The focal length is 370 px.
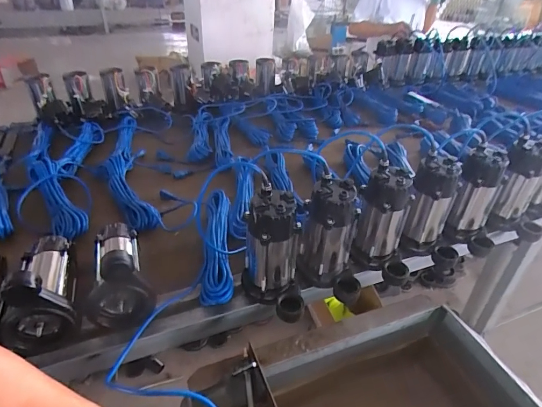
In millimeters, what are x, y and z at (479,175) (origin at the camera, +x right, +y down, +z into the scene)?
(478, -64, 844)

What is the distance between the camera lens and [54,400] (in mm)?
361

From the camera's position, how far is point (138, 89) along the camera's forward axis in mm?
1396

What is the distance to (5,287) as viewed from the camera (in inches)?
23.03

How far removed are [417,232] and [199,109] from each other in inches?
38.43

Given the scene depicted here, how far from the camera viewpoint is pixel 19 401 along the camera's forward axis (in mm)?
341

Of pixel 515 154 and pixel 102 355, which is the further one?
pixel 515 154

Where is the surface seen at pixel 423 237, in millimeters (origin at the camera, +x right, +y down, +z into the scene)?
(367, 82, 882)

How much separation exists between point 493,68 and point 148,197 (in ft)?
5.934

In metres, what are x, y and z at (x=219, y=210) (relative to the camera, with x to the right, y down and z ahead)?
(-0.134, 0.019, 0.960)

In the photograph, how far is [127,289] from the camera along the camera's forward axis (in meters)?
0.691

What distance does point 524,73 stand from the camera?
207.3 centimetres

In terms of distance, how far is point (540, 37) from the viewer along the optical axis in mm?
1897

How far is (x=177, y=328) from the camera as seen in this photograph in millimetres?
727

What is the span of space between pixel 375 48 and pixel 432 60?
326 mm

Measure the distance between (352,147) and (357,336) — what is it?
0.649m

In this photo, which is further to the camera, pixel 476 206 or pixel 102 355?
pixel 476 206

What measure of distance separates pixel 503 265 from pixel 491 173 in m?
0.528

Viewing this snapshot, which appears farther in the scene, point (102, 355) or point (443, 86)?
point (443, 86)

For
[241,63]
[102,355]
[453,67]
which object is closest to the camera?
[102,355]

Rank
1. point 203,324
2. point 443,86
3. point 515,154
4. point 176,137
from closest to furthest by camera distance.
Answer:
1. point 203,324
2. point 515,154
3. point 176,137
4. point 443,86

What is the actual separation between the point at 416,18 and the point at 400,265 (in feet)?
4.816

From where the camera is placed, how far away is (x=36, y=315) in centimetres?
63.3
